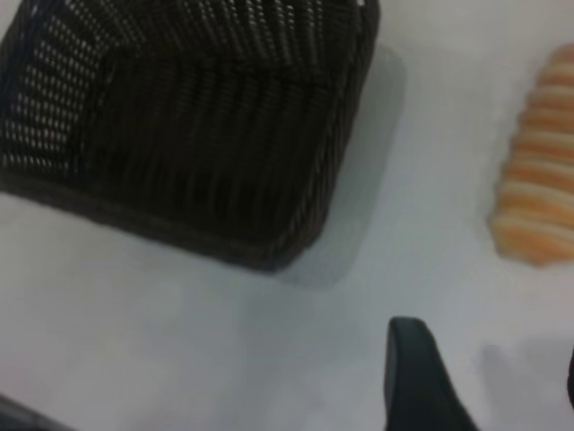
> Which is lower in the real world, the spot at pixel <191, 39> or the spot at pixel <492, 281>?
The spot at pixel <492, 281>.
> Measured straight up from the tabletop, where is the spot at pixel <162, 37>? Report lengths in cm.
About 4.9 centimetres.
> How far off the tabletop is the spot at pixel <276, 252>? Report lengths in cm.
About 9.6 centimetres.
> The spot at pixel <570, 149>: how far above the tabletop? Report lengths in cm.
About 4.7 centimetres.
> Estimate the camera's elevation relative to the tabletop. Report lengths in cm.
About 39.6 centimetres.
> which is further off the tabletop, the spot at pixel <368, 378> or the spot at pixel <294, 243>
The spot at pixel <294, 243>.
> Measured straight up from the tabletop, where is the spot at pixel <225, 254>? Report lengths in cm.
About 9.8 centimetres.
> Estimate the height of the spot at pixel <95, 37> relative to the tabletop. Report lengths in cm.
About 6.0 centimetres.
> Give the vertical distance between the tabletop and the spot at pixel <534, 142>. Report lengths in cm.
About 4.6 centimetres.
